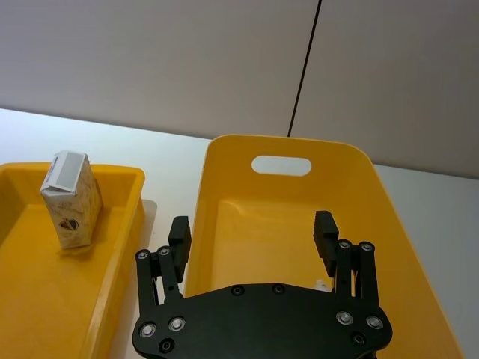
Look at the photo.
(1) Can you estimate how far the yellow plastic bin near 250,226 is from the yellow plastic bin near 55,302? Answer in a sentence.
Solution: The estimated distance from the yellow plastic bin near 250,226 to the yellow plastic bin near 55,302 is 24.4 centimetres.
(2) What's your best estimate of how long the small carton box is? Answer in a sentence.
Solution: The estimated length of the small carton box is 11.4 centimetres.
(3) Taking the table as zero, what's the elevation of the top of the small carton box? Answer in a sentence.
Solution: The top of the small carton box is 11.6 centimetres above the table.
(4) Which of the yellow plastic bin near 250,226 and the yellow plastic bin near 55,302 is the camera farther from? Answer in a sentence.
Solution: Depth comparison of the yellow plastic bin near 250,226 and the yellow plastic bin near 55,302: the farther is the yellow plastic bin near 250,226.
